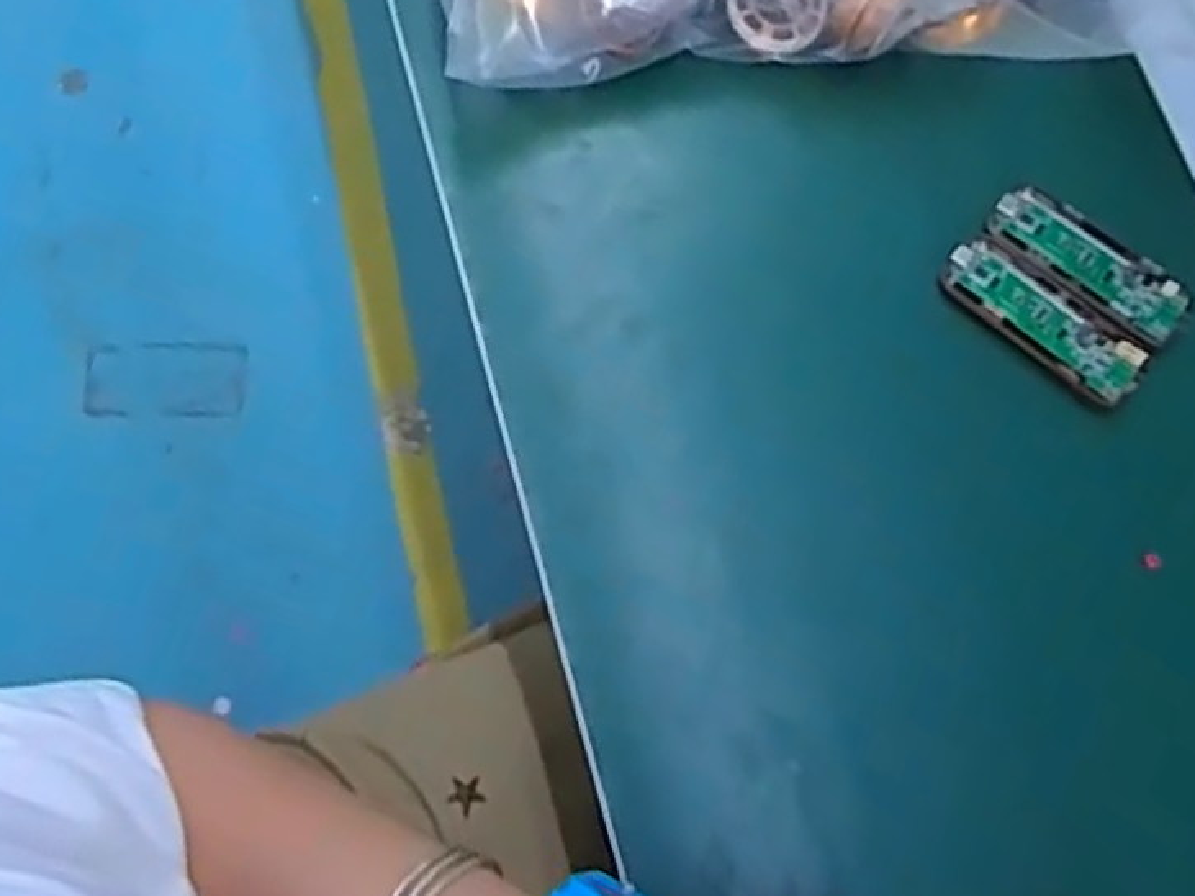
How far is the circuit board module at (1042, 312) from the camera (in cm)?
43.6
